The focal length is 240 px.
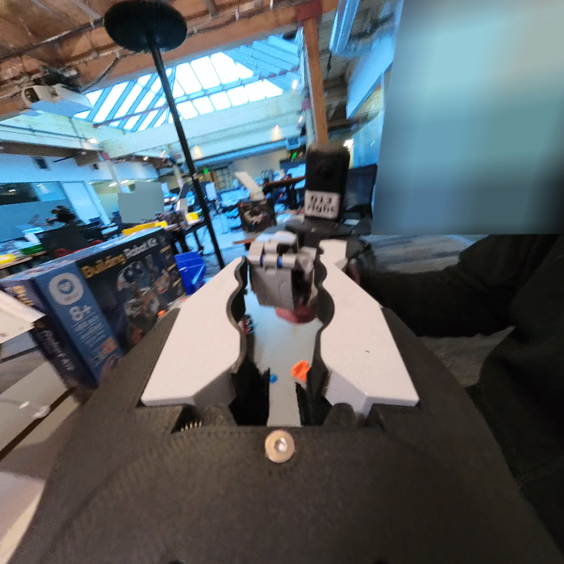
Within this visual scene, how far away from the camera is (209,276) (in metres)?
3.02

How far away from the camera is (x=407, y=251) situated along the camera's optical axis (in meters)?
2.72

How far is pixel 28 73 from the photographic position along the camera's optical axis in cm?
336.2

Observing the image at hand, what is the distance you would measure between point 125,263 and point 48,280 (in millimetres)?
136

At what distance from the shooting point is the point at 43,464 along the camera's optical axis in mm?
308

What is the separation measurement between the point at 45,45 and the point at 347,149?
5467 mm

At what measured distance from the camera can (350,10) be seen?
2652mm

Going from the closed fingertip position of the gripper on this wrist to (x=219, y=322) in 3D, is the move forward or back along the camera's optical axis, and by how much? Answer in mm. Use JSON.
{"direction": "back", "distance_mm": 66}

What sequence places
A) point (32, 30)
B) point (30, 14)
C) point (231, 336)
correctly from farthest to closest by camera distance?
point (32, 30)
point (30, 14)
point (231, 336)

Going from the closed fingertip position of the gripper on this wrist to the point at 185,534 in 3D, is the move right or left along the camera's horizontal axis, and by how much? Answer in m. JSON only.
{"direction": "left", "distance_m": 0.016}

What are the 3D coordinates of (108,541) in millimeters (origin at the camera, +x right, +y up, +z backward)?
(-28, -42, -38)

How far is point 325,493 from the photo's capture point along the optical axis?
0.141 feet

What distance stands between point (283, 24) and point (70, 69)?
3.09m

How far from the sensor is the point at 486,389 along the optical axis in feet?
0.95

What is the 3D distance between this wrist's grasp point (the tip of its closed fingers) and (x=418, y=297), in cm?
29.1

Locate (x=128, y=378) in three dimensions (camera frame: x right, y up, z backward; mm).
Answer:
(-43, -27, -67)

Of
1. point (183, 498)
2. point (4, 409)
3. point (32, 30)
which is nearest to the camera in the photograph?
point (183, 498)

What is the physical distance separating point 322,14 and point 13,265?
18.022 feet

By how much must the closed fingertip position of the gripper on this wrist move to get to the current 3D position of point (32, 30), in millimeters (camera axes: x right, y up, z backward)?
(-3229, 3229, -2906)

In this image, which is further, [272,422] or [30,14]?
[30,14]

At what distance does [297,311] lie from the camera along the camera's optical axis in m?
0.27

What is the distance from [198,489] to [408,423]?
4.8 centimetres

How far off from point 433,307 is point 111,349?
52.1 centimetres

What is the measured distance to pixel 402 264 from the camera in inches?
95.07

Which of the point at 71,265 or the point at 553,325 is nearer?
the point at 553,325

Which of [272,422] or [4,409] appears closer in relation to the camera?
[272,422]

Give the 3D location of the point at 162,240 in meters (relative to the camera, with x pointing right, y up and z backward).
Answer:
(-0.287, 0.101, -0.569)
